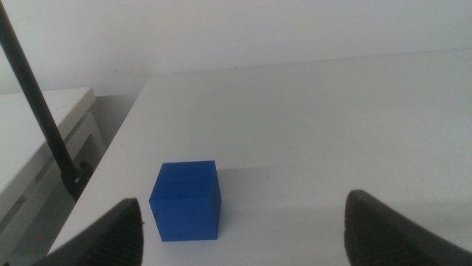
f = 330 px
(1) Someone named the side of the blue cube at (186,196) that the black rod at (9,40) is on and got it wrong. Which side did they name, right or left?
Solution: Right.
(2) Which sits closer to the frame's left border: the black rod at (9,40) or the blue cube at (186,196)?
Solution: The black rod.
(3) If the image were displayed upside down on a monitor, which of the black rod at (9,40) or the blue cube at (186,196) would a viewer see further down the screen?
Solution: The black rod.
